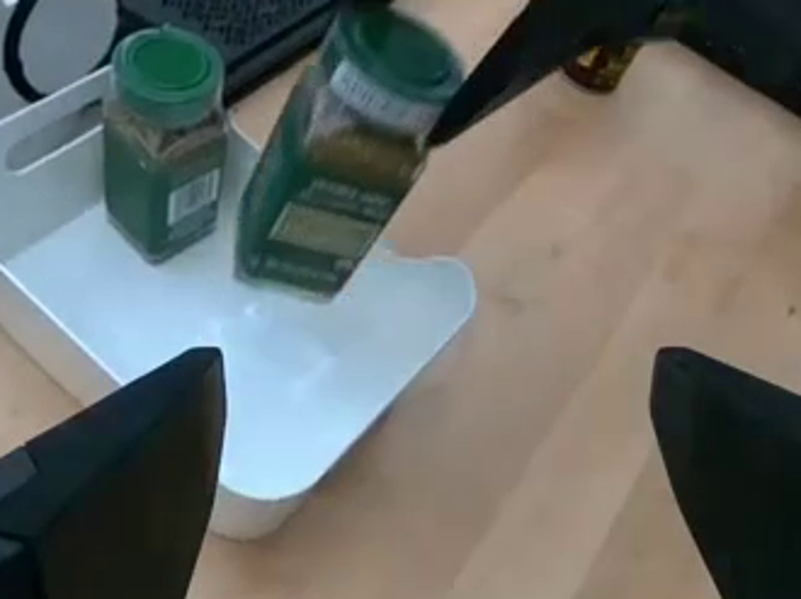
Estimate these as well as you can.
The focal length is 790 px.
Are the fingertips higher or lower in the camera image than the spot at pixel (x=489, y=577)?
higher
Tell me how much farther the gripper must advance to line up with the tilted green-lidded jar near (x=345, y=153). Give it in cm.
14.5
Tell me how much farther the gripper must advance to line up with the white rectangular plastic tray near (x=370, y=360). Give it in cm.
24.9
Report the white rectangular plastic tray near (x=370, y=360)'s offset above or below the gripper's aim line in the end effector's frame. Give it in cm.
down: 12.3
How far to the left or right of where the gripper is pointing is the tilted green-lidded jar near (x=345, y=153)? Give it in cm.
left: 1.6
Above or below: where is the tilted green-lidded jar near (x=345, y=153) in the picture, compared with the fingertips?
above
